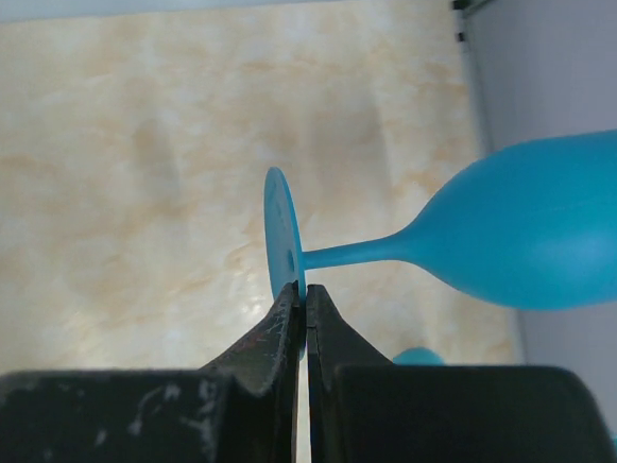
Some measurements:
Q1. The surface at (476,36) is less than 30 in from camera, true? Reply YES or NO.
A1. YES

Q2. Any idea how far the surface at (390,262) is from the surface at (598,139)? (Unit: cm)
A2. Approximately 20.5 cm.

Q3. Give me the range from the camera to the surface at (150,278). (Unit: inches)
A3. Its depth is about 11.3 in.

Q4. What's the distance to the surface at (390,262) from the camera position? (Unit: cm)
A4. It's about 35.6 cm away.

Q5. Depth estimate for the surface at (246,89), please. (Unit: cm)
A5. That's 30.8 cm.

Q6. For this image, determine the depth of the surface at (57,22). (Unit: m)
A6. I'd say 0.263 m.

